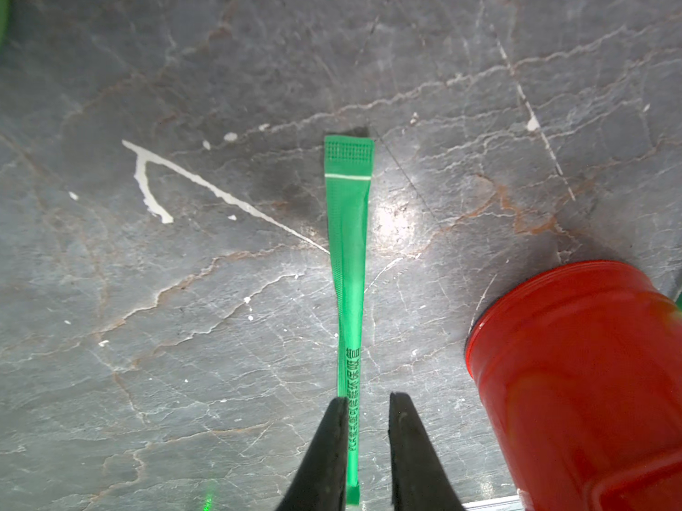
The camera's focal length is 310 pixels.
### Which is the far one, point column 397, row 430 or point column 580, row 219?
Point column 580, row 219

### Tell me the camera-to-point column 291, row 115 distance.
0.085 meters

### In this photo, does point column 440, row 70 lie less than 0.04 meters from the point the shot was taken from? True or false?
False

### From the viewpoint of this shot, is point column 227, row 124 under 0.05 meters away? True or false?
False

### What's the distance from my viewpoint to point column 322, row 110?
0.084 meters

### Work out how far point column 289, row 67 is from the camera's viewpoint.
0.078 meters

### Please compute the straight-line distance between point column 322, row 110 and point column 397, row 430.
0.080 meters

